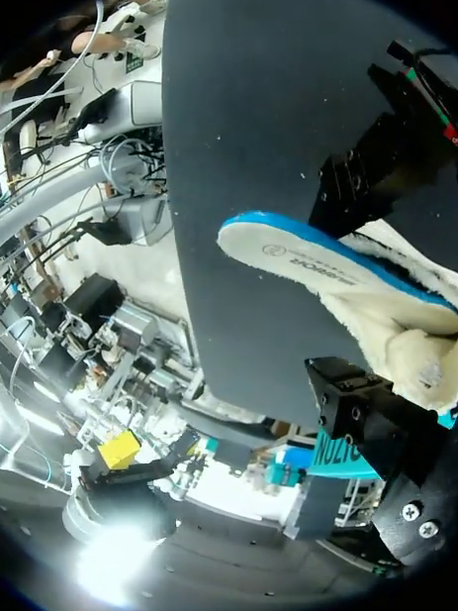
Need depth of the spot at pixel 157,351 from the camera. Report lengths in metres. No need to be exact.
2.2 metres
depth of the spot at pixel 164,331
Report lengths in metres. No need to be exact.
2.0 metres
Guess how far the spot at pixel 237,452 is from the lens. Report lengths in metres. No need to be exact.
1.8 metres
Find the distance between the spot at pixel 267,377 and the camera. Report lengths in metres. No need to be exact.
0.4 metres
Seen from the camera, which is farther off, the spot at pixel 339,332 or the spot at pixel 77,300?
the spot at pixel 77,300
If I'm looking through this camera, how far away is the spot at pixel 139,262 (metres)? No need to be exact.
1.6 metres
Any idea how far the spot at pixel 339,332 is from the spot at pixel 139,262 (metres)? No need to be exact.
1.6 metres
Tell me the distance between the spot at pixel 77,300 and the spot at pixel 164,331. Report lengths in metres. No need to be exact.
1.0 metres
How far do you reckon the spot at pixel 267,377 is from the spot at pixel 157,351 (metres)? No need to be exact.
2.0 metres
